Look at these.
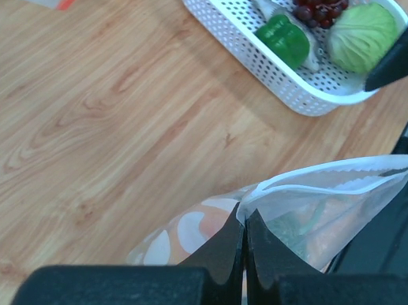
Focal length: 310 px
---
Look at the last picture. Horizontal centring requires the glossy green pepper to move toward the left.
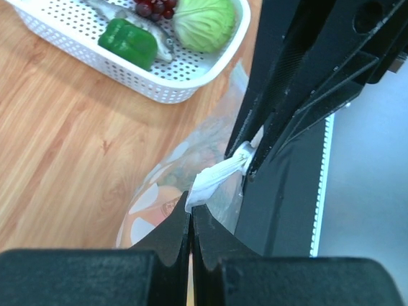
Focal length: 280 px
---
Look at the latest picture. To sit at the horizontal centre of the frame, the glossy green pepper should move right.
